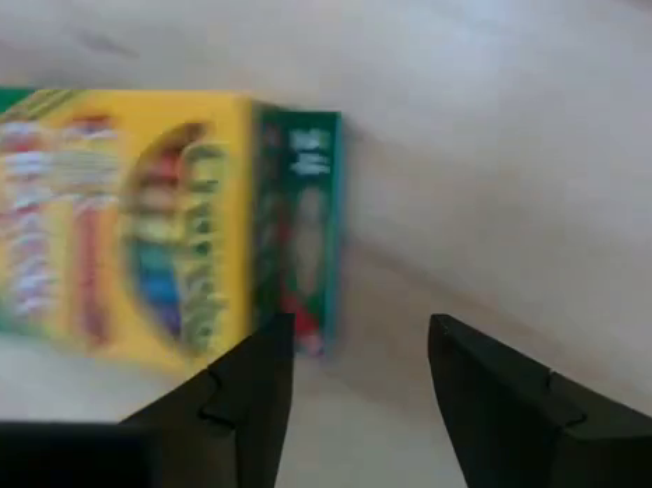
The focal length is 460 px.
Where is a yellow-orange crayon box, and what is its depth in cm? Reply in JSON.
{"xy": [105, 188], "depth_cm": 10.3}
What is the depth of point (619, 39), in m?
0.098
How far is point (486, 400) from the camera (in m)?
0.076
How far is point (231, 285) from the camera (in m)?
0.101
